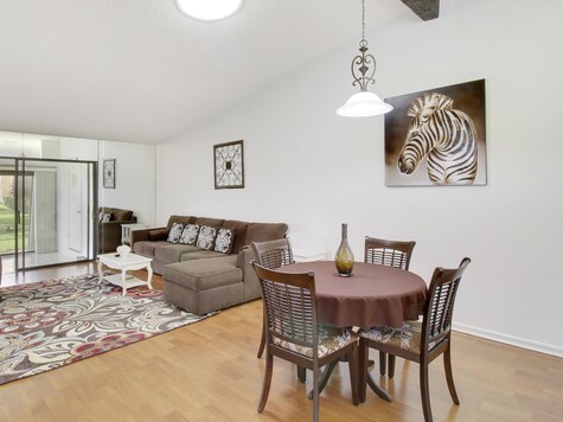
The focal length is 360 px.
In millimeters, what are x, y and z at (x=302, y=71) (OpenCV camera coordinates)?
(264, -1793, 4613)

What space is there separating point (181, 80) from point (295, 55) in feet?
4.73

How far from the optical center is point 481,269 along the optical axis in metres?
3.45

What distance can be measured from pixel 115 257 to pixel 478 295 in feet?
13.9

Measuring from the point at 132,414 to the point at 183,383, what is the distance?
0.42 metres

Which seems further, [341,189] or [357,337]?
[341,189]

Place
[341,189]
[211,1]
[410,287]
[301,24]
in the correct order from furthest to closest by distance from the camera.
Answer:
[341,189]
[301,24]
[211,1]
[410,287]

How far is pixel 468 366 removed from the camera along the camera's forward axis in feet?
9.56

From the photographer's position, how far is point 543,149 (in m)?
3.10

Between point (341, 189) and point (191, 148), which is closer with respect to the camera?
point (341, 189)

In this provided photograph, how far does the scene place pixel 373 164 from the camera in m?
4.01

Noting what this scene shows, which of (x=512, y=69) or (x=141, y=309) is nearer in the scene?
(x=512, y=69)

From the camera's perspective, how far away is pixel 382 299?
2.09 metres

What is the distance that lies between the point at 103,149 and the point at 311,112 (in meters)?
3.94

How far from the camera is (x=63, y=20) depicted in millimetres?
2951

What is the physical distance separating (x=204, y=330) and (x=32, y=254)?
4.22 metres

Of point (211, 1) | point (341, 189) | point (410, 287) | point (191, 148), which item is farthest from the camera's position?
point (191, 148)

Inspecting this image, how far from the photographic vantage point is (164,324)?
141 inches

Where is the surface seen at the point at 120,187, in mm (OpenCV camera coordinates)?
(-3038, -440, 6617)

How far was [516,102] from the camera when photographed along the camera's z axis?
3194 mm

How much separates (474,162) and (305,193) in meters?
1.94

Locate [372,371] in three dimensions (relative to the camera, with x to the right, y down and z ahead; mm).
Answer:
(669, 1190, 2815)

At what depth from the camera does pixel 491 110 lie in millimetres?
3309
